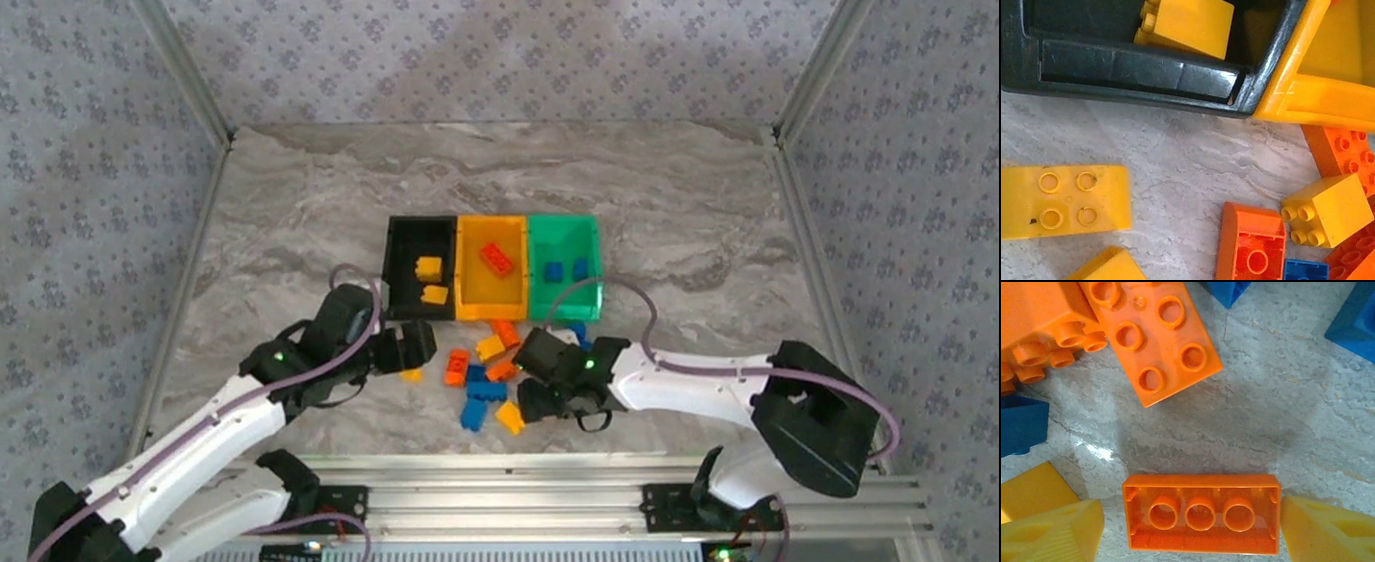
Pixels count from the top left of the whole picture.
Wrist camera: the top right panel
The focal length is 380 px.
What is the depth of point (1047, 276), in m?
0.182
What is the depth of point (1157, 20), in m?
0.180
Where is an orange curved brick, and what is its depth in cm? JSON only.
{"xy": [1251, 260], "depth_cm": 20.7}
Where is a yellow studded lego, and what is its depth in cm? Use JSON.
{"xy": [1060, 201], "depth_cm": 16.9}
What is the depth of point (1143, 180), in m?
0.205
